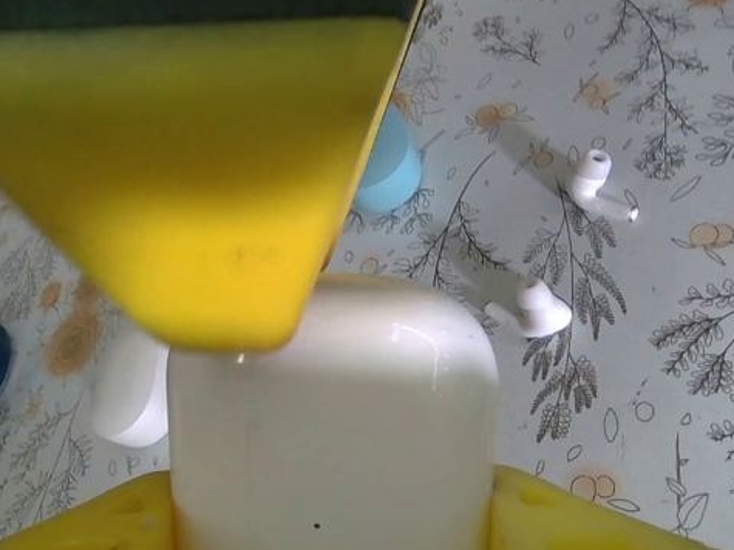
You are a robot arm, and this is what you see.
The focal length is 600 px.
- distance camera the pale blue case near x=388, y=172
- about 27 cm
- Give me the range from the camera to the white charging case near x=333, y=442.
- about 7 cm
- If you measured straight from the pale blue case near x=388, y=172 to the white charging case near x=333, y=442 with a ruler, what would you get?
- about 21 cm
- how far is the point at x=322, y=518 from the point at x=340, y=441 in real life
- about 1 cm
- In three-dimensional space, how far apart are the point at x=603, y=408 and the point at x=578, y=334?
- about 3 cm
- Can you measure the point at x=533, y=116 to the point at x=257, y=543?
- about 25 cm
